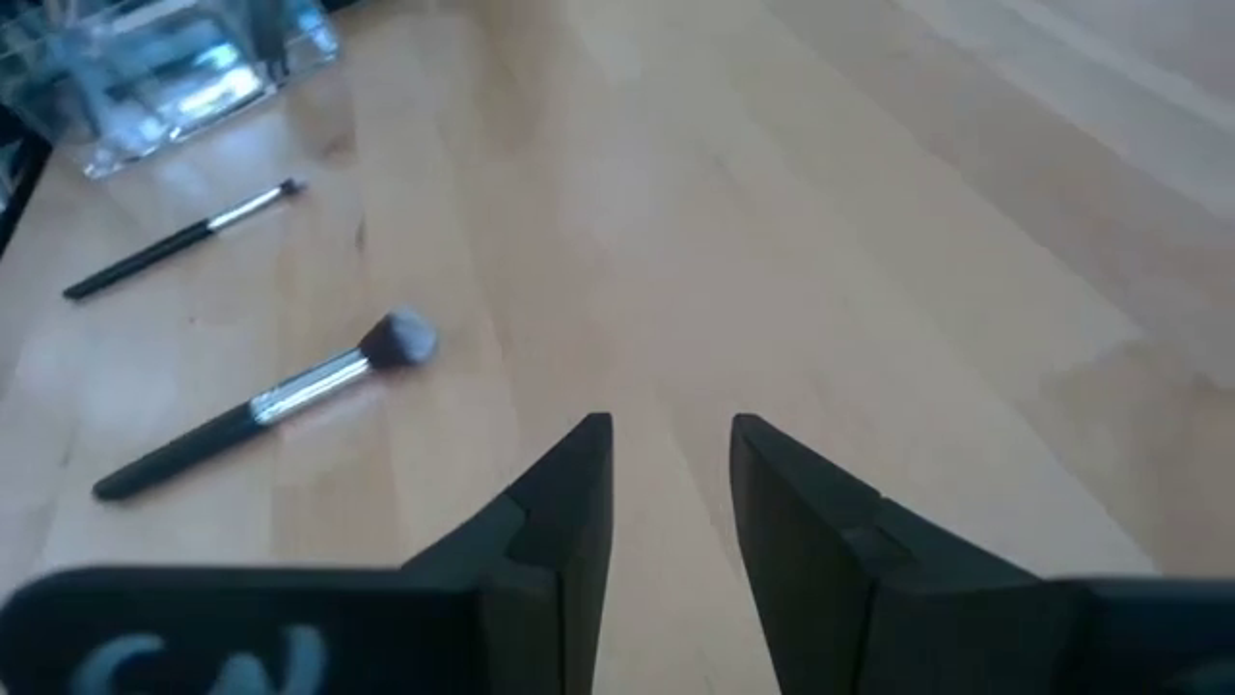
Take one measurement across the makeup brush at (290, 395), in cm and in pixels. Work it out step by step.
Physical size ≈ 14.3 cm
Edge pixels: (93, 494), (428, 326)
Size in pixels = √((428 - 93)² + (494 - 326)²) = 375 px
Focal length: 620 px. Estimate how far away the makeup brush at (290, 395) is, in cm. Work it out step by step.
Depth = focal length · physical size / size in pixels = 620 · 14.3 / 375 = 23.6 cm
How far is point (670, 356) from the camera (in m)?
0.218
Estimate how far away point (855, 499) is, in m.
0.073
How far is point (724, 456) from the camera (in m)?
0.190
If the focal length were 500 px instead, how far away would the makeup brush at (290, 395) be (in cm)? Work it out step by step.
Depth = focal length · physical size / size in pixels = 500 · 14.3 / 375 = 19.1 cm
